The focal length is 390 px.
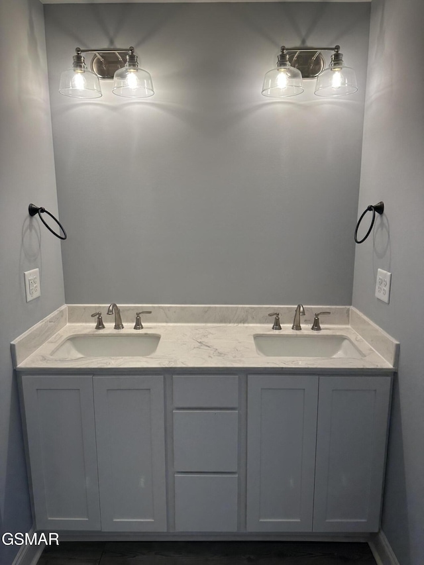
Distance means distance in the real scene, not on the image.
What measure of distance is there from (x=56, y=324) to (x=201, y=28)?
1.62 metres

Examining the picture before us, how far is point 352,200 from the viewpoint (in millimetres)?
2012

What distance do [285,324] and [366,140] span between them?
3.27 ft

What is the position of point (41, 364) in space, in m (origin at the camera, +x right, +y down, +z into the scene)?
(-0.70, 0.34, 1.63)

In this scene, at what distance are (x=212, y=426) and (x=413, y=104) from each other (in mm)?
1459

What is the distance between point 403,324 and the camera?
5.01ft

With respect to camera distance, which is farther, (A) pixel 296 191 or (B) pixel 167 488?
(A) pixel 296 191

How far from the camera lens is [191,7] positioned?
6.14ft

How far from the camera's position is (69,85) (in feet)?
5.76

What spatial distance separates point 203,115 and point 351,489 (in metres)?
1.85

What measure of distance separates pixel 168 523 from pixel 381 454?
0.96 meters

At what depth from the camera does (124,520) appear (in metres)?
1.72

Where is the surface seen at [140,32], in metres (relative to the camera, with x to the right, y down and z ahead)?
(-0.34, -1.20, 1.90)

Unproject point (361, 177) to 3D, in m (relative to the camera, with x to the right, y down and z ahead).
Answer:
(0.75, -0.52, 1.97)

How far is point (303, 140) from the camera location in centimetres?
197

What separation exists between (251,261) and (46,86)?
1318mm

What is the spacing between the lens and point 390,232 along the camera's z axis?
1.63m

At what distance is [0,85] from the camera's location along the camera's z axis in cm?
149

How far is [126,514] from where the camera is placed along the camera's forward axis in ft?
5.63

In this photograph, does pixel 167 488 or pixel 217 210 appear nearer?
pixel 167 488

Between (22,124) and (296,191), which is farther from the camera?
(296,191)
